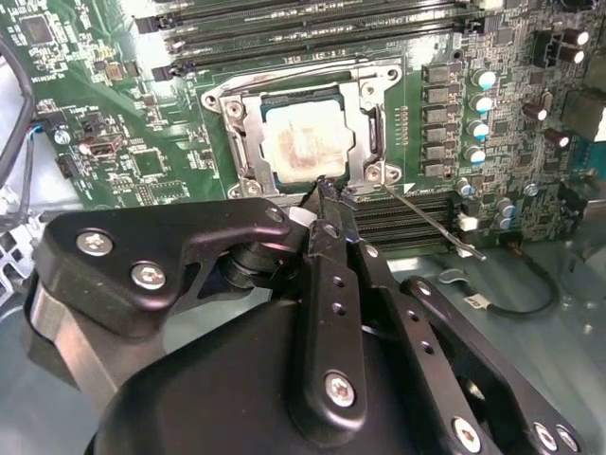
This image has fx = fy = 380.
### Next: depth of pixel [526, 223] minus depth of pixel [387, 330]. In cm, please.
About 14.6 centimetres

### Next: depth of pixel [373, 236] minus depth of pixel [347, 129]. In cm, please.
About 4.2 centimetres

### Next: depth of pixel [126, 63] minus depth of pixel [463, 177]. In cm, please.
About -3.3 centimetres

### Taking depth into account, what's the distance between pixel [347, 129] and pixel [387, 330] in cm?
About 13.1 centimetres

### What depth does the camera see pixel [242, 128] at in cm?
About 20.0 centimetres

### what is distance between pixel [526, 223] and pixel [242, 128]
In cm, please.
About 18.5 centimetres

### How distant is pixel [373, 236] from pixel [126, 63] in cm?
About 16.8 centimetres

